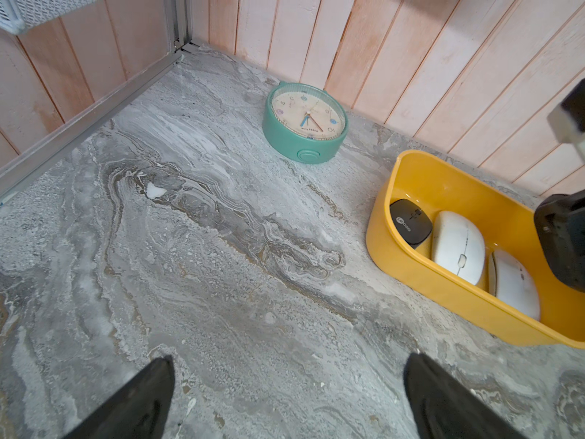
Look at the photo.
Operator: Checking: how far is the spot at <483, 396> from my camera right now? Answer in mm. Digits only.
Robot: 243
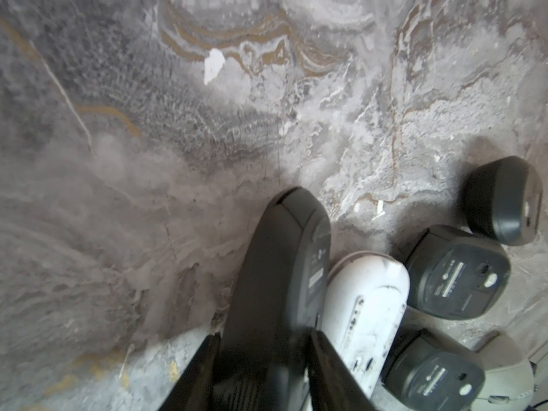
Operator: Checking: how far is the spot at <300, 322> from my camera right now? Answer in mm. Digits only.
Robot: 70
